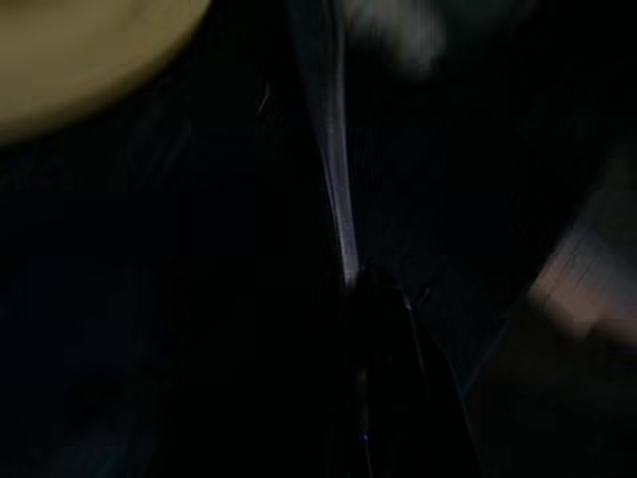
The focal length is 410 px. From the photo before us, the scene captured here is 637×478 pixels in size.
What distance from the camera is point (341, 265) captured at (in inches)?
4.04

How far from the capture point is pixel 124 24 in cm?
15.0

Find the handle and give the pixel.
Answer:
(338, 199)

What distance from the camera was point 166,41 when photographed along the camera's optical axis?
0.15m

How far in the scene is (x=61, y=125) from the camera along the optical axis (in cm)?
13.5

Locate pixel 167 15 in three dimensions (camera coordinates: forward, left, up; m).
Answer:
(0.156, 0.060, 0.085)

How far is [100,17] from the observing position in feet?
0.49

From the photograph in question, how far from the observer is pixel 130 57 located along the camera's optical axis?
14.5 cm

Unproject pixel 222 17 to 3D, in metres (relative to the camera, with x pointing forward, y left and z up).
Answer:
(0.165, 0.041, 0.090)

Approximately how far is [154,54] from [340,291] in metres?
0.12

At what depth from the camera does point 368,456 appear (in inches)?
2.67

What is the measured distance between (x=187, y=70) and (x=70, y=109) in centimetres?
4.5

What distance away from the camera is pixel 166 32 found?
15.4cm
